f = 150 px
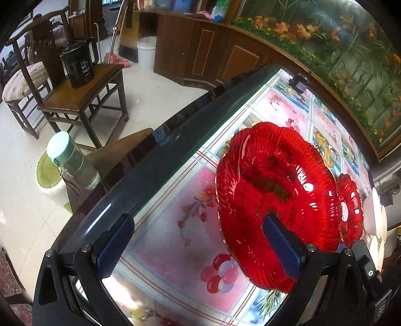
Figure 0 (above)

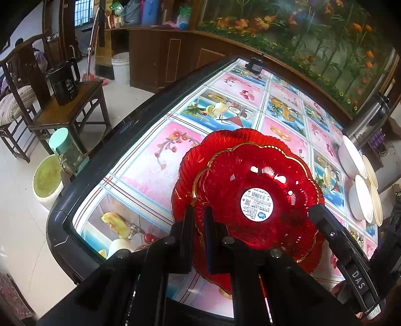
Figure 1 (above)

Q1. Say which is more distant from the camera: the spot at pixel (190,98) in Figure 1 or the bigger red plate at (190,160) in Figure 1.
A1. the spot at pixel (190,98) in Figure 1

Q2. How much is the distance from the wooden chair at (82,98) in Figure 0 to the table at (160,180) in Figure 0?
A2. about 61.4 centimeters

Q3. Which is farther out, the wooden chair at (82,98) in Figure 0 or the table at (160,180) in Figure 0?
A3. the wooden chair

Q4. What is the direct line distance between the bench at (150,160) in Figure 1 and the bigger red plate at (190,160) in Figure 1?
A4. about 5.9 centimeters

